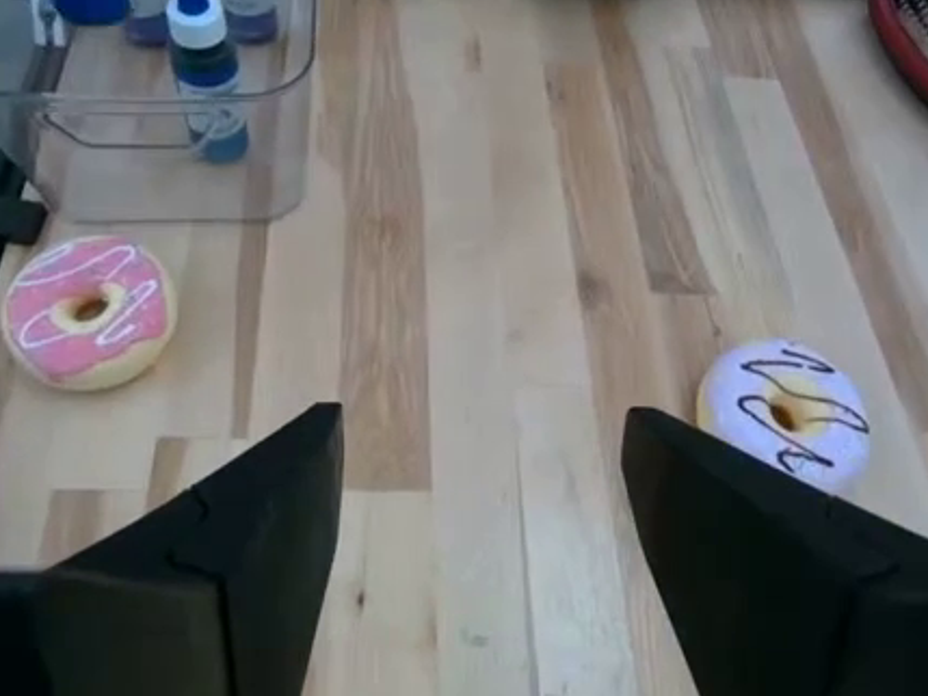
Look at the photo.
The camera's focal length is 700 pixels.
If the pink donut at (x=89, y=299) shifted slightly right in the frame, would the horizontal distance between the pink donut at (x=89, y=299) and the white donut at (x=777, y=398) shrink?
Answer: yes
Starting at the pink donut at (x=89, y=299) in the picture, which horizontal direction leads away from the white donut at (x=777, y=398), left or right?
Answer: left
